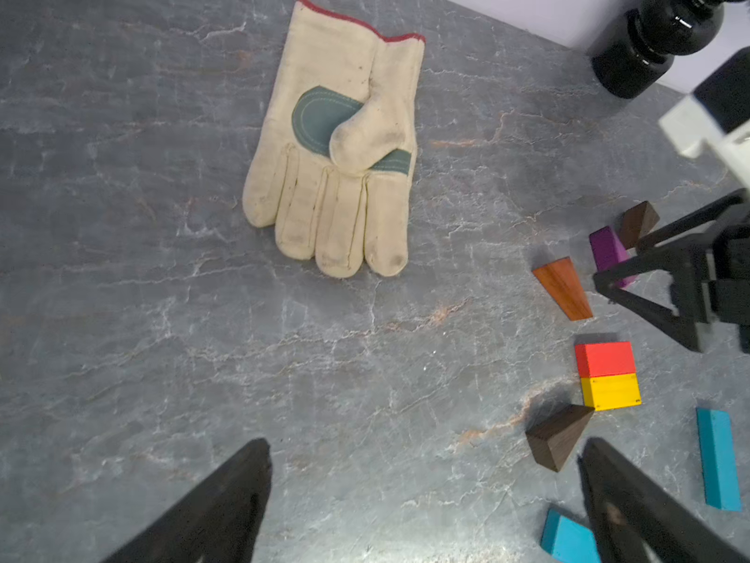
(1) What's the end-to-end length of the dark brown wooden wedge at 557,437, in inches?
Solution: roughly 2.4 inches
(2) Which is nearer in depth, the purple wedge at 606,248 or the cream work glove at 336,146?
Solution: the cream work glove
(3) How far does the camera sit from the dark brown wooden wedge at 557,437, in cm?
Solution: roughly 26.3 centimeters
